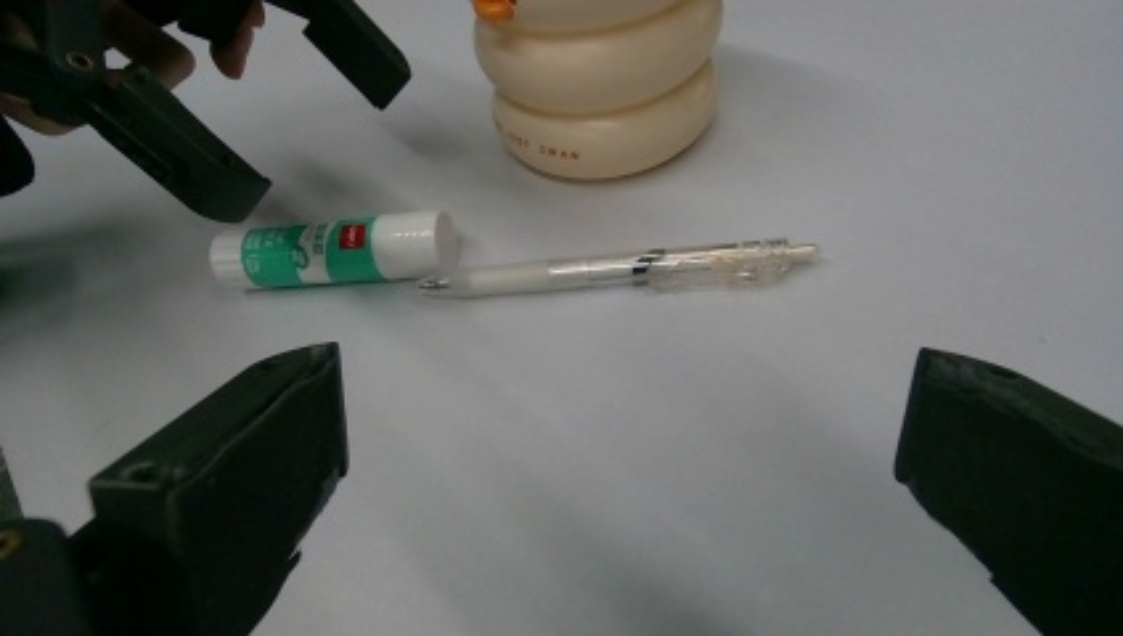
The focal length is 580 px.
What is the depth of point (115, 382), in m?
0.23
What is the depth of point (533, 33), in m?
0.20
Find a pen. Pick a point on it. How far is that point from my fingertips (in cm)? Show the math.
Where the fingertips would meet: pixel (606, 351), depth ≈ 11.2 cm
Pen: pixel (750, 261), depth ≈ 20.0 cm
Ahead = object depth - fingertip depth = 20.0 - 11.2 = 8.8 cm
Right of the fingertips ≈ 5.7 cm
Down from the fingertips ≈ -2.6 cm
Total distance = sqrt(ahead^2 + right^2 + down^2) = sqrt(8.8^2 + 5.7^2 + (-2.6)^2) = 10.8 cm
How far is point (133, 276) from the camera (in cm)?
26.6
